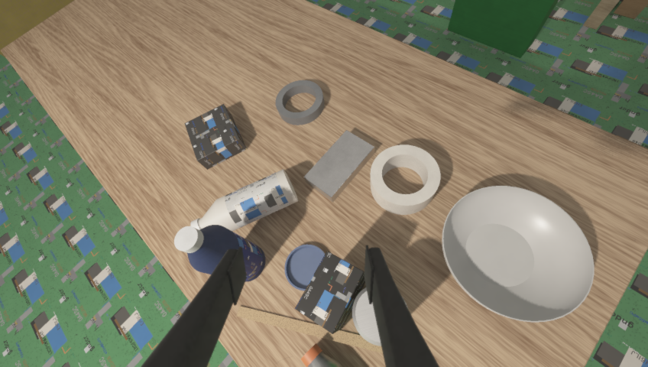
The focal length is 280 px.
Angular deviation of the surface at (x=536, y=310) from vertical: 39°
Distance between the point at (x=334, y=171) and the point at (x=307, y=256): 161 millimeters
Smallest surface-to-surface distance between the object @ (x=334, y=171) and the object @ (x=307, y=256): 88 millimeters
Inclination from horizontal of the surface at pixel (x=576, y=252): 60°
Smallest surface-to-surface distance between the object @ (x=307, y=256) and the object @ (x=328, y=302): 6 millimeters
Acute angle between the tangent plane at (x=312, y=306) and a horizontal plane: 0°
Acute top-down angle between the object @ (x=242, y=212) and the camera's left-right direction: 23°
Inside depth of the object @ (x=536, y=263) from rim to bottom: 50 millimeters
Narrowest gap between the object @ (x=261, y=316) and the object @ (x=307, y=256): 44 millimeters
